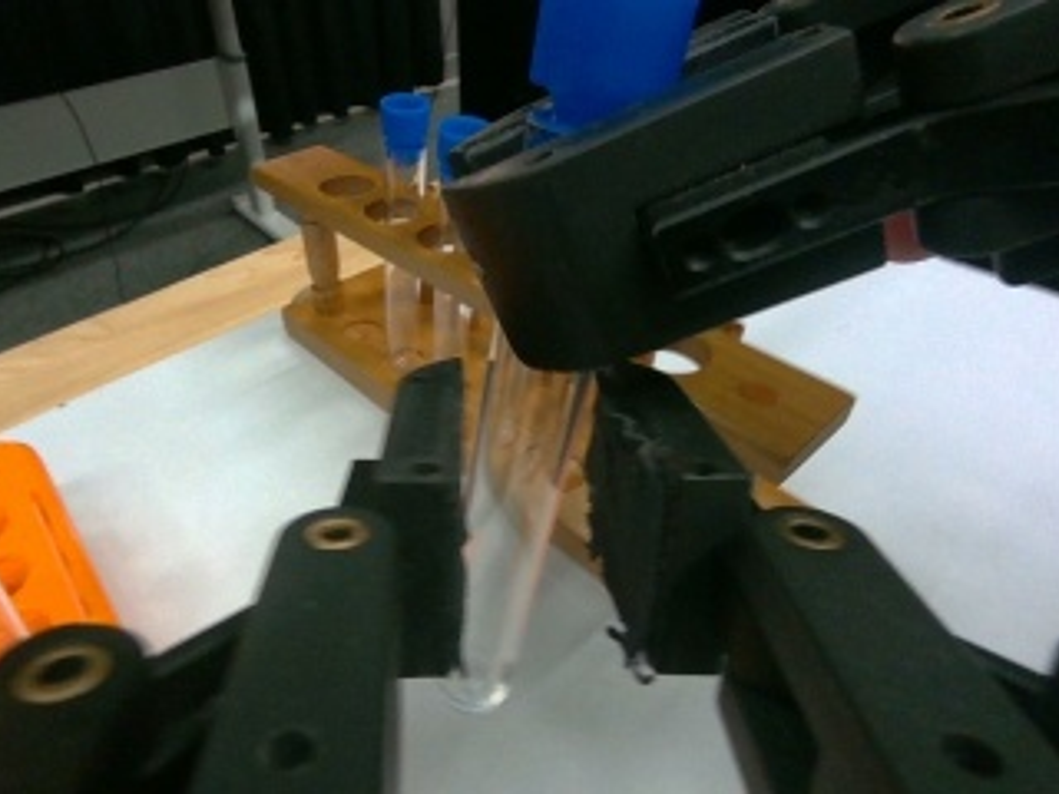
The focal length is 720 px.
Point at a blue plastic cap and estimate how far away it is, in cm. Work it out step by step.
Pixel: (610, 41)
Endpoints: (531, 66), (680, 66)
Apparent size = 680 − 531 = 149 px
True size ≈ 1.6 cm
Distance = focal length × true size / apparent size = 720 × 1.6 / 149 = 7.7 cm
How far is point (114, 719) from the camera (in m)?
0.05
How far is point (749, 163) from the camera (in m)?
0.07
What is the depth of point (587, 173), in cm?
6.9
